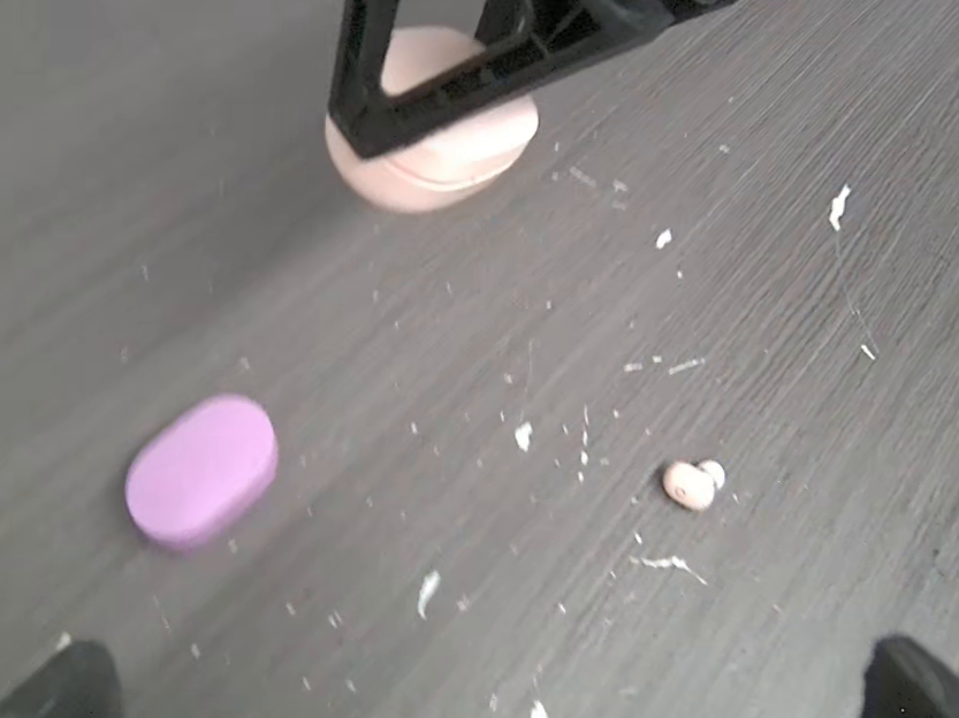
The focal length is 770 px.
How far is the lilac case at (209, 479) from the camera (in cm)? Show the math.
Actual span ~ 4.5 cm
Edges: (168, 427), (239, 516)
Apparent span = sqrt((239 - 168)**2 + (516 - 427)**2) = 114 px
Distance from the camera = focal length * actual span / apparent span = 770 * 4.5 / 114 = 30.4 cm
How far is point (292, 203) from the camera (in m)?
0.412
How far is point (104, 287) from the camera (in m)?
0.373
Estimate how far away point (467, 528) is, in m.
0.325
